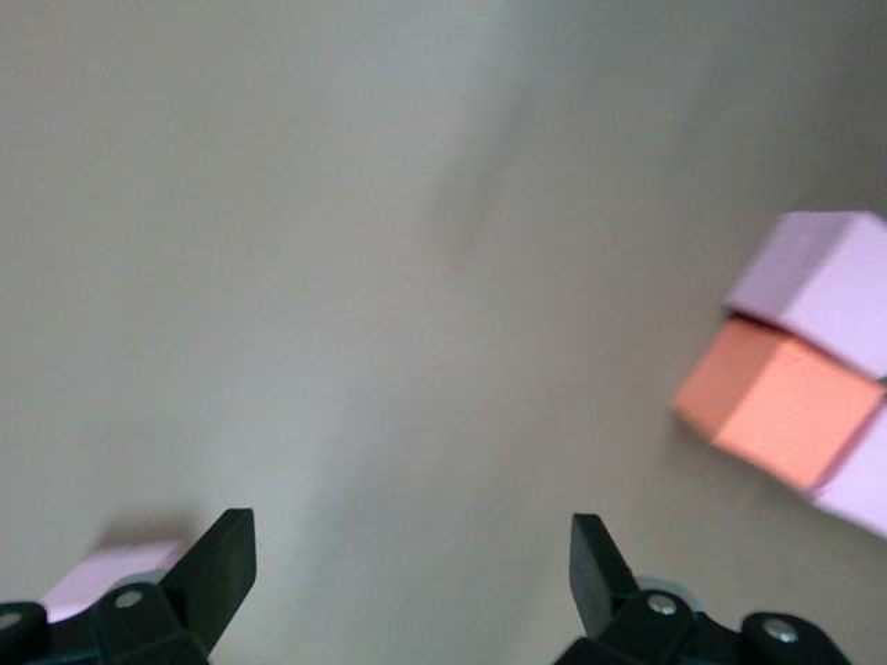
| the deep pink block at (854,495) left-right relation to gripper | Right. |
| end effector to the deep pink block at (854,495) axial | 116 mm. |
